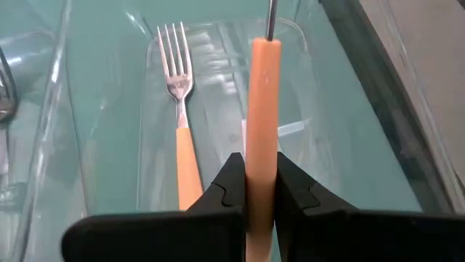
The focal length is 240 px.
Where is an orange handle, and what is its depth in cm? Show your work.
Location: (189, 192)
Opposite edges: (177, 169), (198, 168)
Apparent span = sqrt((198 - 177)**2 + (169 - 168)**2) = 21 px
True span ~ 1.4 cm
Depth = focal length * true span / apparent span = 240 * 1.4 / 21 = 16.0 cm
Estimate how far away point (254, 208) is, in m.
0.083
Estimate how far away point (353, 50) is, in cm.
20.3
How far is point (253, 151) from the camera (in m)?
0.083
